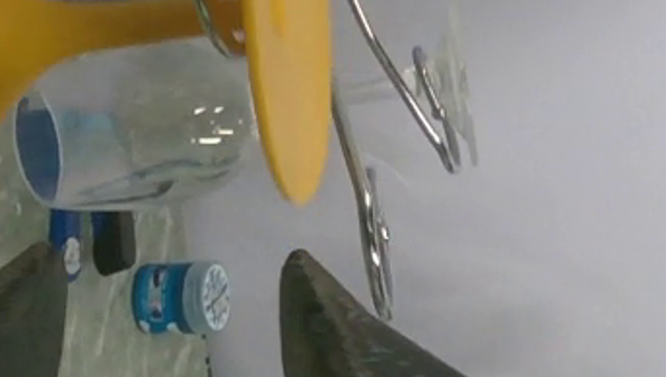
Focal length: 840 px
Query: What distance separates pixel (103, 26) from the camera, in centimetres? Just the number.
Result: 16.5
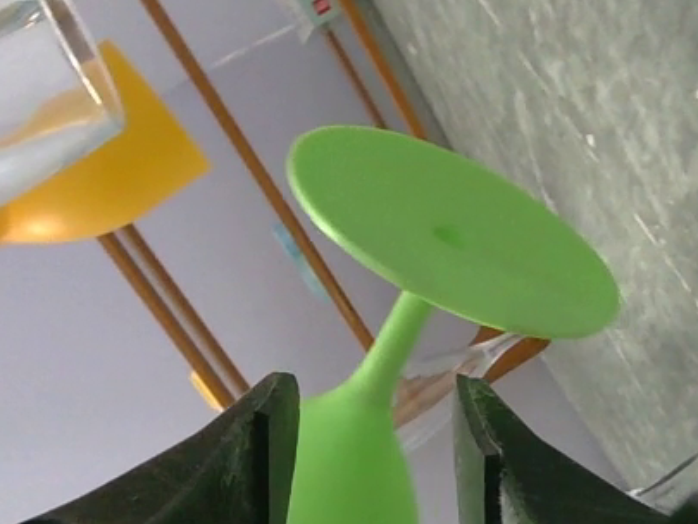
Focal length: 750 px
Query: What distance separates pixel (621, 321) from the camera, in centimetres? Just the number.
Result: 47.6
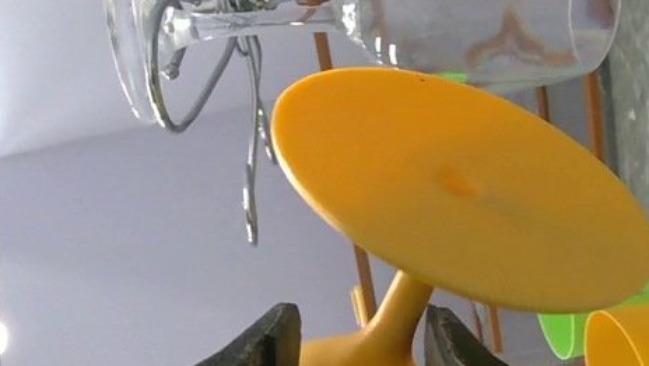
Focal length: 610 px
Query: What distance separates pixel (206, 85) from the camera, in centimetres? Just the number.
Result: 95.7
